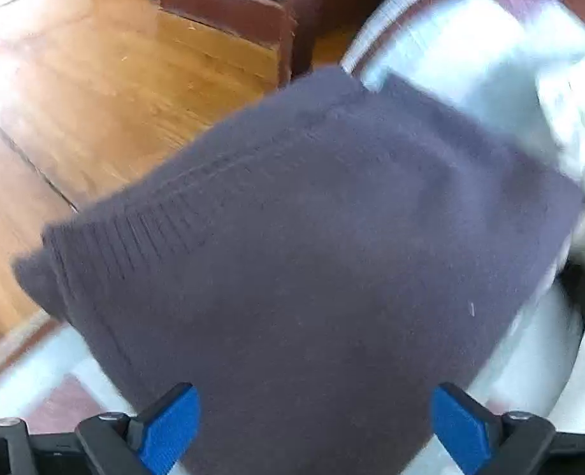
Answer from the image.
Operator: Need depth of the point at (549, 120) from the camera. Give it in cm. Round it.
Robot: Approx. 37 cm.
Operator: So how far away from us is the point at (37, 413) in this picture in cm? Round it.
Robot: Approx. 33 cm.
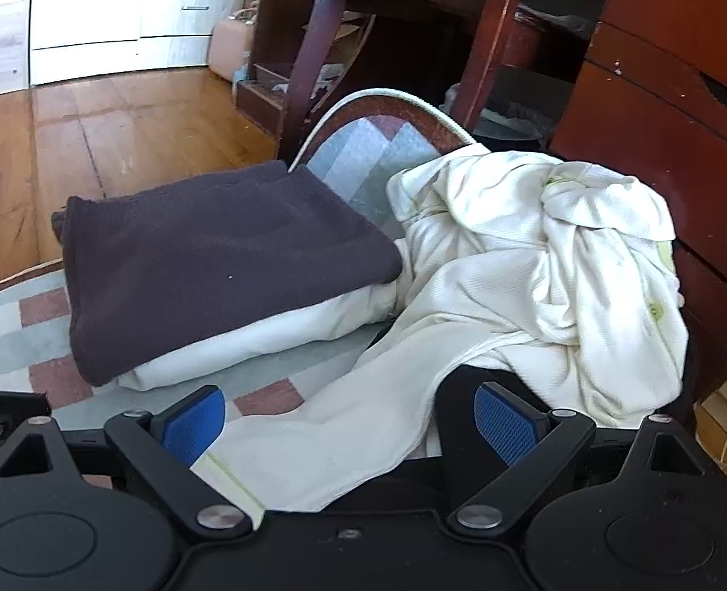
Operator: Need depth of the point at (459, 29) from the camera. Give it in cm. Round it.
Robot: Approx. 89 cm.
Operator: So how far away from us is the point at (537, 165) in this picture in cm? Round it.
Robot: Approx. 45 cm.
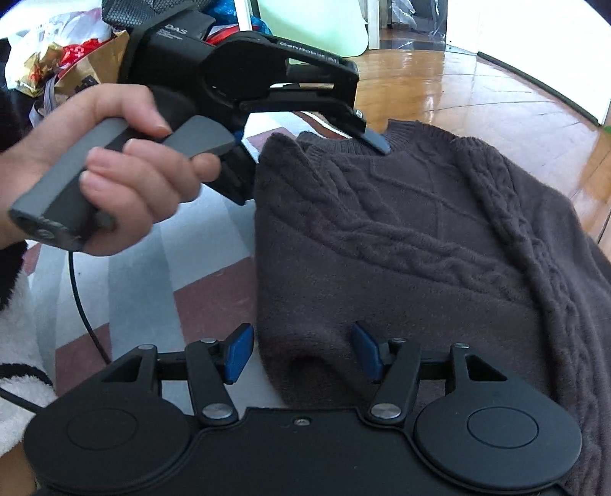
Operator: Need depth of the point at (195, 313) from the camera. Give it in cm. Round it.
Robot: Approx. 21 cm.
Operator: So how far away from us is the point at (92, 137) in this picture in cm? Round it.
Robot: Approx. 11 cm.
